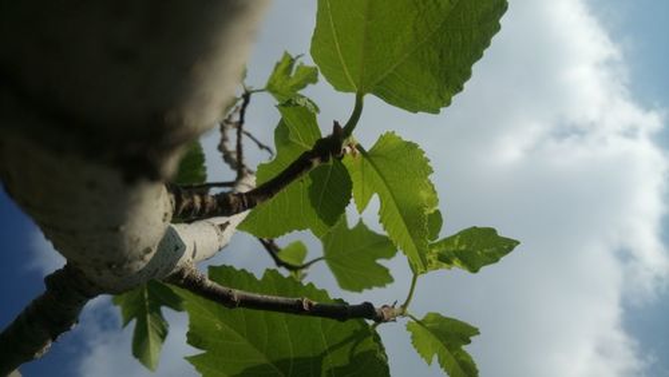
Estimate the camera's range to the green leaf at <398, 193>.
60.1 centimeters
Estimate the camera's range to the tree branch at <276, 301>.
57.4 centimeters
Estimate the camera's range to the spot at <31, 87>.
29.6 centimeters
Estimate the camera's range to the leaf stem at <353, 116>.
55.5 centimeters
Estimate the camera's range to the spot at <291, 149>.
63.3 centimeters
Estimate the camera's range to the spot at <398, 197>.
60.1 centimeters
